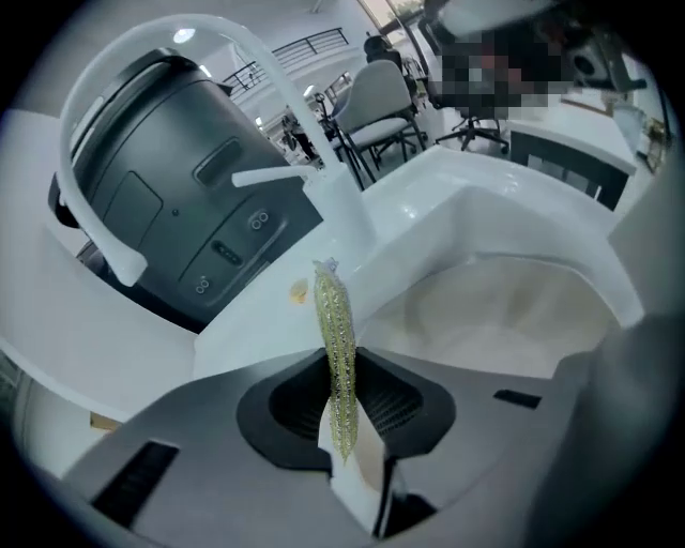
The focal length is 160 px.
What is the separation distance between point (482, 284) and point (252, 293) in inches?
15.98

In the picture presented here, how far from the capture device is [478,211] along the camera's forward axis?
20.1 centimetres

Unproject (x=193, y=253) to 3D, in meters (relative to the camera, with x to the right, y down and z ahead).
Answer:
(-0.347, -0.044, 0.297)

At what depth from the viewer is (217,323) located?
0.291 meters

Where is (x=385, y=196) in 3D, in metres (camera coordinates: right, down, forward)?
(0.069, -0.120, 0.238)

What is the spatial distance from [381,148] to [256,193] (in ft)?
5.919

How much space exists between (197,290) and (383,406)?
0.484 metres

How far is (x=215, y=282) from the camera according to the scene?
1.173 ft

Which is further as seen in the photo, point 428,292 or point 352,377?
point 428,292

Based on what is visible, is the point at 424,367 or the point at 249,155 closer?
the point at 424,367

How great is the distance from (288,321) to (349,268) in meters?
0.122

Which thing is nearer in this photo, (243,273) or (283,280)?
(283,280)

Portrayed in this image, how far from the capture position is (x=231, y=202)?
30.4 cm

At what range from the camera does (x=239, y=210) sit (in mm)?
320

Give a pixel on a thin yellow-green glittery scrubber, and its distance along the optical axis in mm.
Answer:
[334, 322], 87 mm

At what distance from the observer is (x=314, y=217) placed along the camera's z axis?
1.459 feet

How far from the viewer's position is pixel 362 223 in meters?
0.188

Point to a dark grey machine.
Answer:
[183, 204]

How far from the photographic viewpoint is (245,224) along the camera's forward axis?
34.1cm
